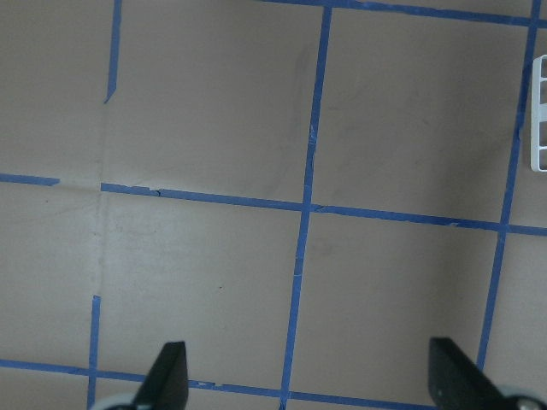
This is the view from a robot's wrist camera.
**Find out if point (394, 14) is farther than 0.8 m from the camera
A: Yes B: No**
B

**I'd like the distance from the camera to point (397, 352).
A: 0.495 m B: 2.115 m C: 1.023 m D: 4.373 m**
A

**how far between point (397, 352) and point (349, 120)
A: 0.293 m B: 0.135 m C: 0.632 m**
A

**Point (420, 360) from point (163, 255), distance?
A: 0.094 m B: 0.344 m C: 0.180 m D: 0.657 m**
B

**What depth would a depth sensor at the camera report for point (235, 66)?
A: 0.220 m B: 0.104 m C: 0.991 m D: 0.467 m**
D

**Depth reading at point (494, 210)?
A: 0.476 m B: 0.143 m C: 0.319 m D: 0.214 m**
A

